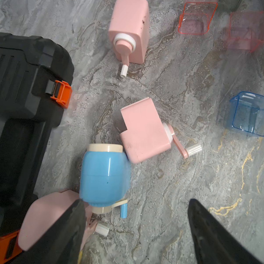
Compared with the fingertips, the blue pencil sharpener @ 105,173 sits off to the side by 0.038 meters to the left.
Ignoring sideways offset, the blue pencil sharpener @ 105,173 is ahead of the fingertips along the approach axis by 0.071 meters.
